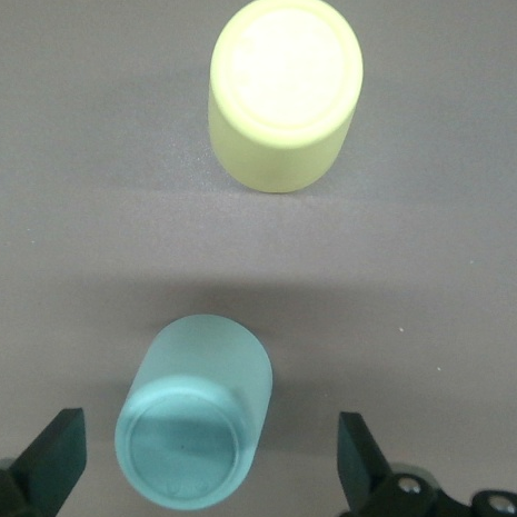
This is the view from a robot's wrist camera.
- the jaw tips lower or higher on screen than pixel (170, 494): higher
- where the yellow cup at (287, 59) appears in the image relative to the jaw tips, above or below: above
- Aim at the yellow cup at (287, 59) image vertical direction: up
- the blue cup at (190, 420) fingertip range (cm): 1
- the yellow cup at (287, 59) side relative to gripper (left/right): right
